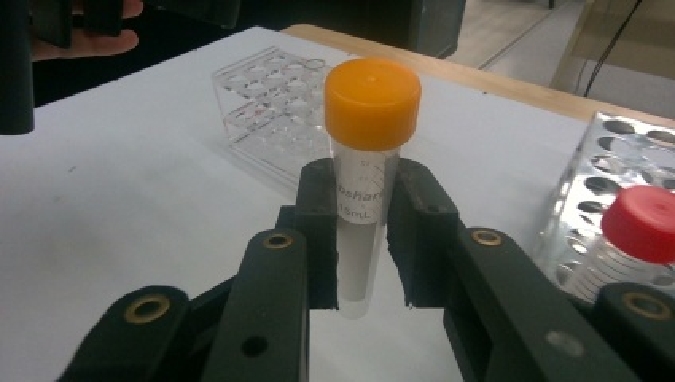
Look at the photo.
lens-to-point (159, 50) distance = 79.0 cm.
foreground pick, point (390, 284) vs point (226, 51) = Point (390, 284).
point (651, 352) camera range = 5.0 cm.
the orange cap at (373, 110) depth = 6.4 cm.
depth to point (117, 365) = 4.6 cm.
nearest to cam (point (508, 34)|point (344, 333)) = Point (344, 333).
